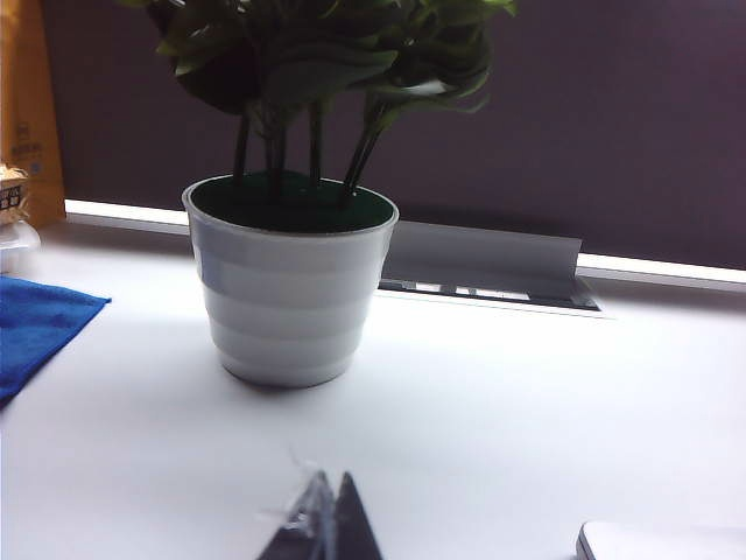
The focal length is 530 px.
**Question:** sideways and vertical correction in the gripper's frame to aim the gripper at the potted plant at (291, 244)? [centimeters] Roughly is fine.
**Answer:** 5 left, then 7 down

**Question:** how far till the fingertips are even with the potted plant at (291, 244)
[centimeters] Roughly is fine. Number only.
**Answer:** 24

